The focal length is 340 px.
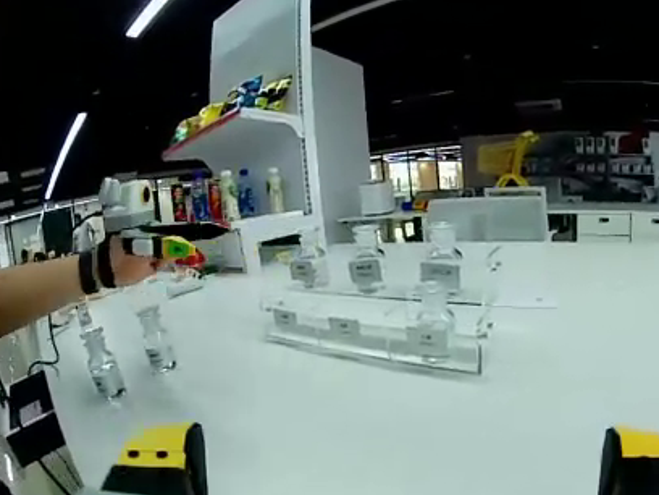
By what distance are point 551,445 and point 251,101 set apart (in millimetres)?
1291

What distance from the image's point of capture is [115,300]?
981 mm

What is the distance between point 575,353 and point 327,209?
3.09 metres

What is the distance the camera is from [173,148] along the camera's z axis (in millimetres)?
1425

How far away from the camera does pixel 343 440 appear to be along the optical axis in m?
0.27

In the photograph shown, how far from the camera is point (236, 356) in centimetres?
47.7

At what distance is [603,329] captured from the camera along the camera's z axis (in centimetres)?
34.5

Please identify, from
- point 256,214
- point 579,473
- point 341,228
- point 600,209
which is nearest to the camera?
point 579,473

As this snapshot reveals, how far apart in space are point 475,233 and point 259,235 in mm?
775

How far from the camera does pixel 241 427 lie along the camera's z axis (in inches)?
11.90

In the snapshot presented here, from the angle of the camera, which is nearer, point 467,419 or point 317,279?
point 467,419

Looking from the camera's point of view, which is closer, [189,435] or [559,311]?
[189,435]

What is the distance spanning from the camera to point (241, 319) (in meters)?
0.65

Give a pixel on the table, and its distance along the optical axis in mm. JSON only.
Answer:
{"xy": [486, 463], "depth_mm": 200}

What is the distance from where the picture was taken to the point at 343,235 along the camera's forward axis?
344.9cm

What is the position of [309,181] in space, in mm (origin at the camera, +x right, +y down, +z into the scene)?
(-83, -254, 1318)

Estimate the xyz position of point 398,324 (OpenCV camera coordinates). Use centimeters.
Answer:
(7.9, 9.0, 38.6)

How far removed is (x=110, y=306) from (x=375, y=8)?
3305 millimetres
